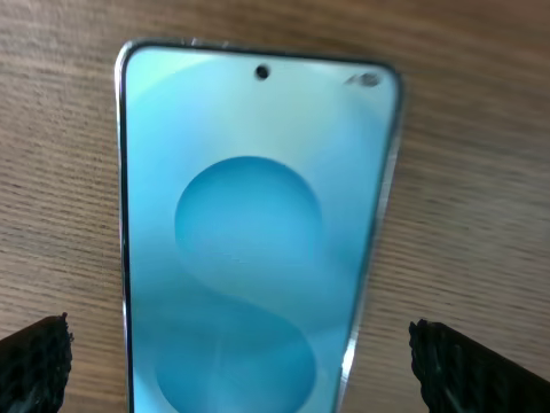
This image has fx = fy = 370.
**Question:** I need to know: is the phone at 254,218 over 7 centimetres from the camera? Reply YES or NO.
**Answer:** YES.

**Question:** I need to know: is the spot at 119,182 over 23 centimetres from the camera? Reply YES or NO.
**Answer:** NO.

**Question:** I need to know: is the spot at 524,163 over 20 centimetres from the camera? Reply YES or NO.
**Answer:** NO.

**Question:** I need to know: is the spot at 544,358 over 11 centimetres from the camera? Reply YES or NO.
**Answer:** YES.

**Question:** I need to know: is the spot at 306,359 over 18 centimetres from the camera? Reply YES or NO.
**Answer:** NO.

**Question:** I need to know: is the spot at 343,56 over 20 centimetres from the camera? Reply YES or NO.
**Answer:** NO.

